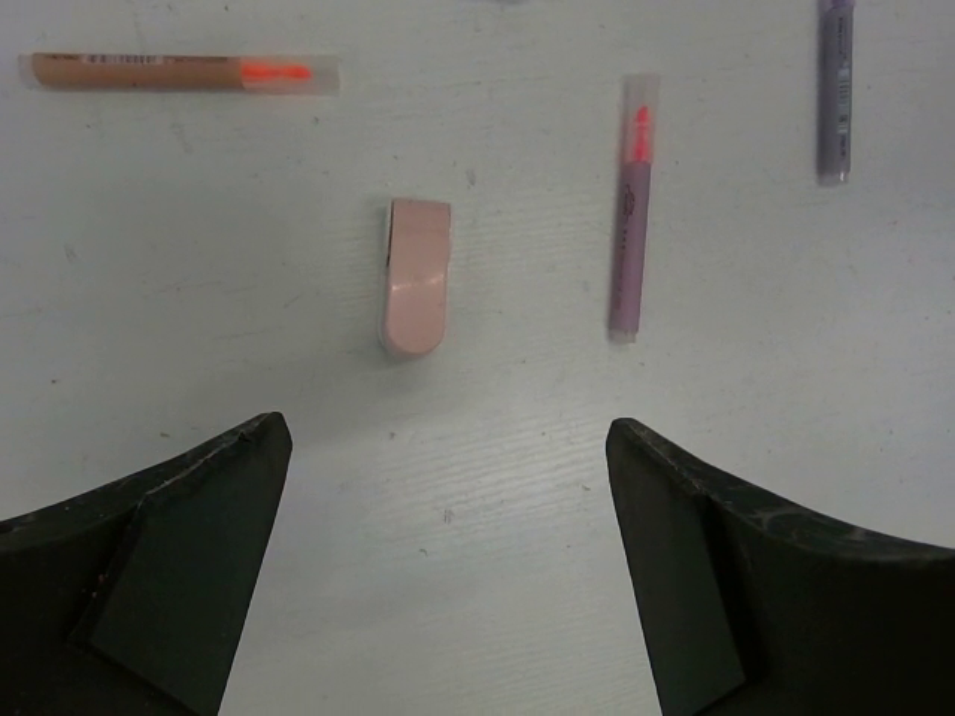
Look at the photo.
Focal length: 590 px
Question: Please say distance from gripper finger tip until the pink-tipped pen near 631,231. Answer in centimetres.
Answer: 15.7 cm.

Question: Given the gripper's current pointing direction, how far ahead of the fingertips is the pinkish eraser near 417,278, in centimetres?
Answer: 8.3 cm.

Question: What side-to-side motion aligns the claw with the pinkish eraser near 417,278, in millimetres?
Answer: 14 mm left.

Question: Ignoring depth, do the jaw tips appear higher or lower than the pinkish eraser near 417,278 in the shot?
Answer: Lower.

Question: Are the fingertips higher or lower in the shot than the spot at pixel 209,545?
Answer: Higher.

